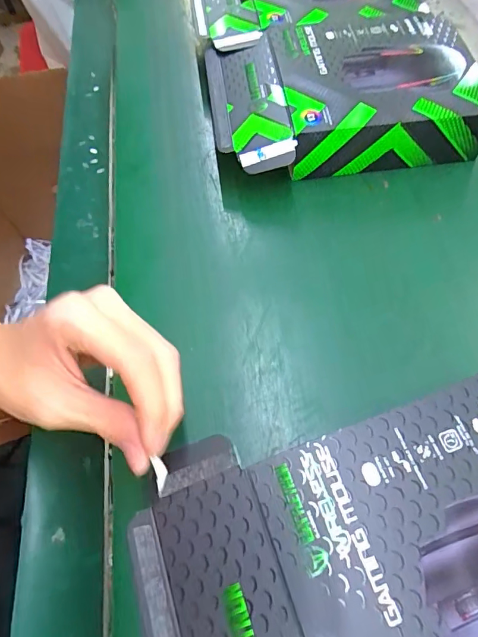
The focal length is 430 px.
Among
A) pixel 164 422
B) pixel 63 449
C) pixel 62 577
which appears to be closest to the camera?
pixel 164 422

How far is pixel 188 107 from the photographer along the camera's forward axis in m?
0.465

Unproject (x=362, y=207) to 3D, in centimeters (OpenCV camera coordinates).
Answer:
(11.1, -10.0, 37.3)

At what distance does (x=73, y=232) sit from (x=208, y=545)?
0.906 feet

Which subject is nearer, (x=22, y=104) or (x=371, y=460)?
(x=371, y=460)

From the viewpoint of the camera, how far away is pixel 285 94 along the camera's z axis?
36.7 centimetres

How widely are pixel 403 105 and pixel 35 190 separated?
916 mm

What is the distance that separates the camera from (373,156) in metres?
0.375

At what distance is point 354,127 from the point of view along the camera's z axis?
350 millimetres

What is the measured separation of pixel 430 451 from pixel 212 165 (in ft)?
1.024

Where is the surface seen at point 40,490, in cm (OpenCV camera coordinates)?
(-12.4, 10.8, 28.0)

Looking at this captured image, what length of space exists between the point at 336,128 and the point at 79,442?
311 millimetres

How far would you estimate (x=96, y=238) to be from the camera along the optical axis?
37.6 centimetres

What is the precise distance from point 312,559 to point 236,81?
0.388m

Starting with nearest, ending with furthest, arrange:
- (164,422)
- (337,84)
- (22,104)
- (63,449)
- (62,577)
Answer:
(164,422) → (62,577) → (63,449) → (337,84) → (22,104)

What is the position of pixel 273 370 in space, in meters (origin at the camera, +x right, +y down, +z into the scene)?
(0.025, 0.038, 0.313)

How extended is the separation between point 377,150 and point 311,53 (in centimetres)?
11.6

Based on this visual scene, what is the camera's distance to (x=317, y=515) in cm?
21.9

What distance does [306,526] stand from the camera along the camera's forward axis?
0.217 m

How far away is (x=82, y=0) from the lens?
56.8 centimetres

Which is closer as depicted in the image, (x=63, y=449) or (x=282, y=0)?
(x=63, y=449)

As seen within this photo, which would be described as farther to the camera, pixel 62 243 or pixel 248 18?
pixel 248 18

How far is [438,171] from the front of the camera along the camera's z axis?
392 mm
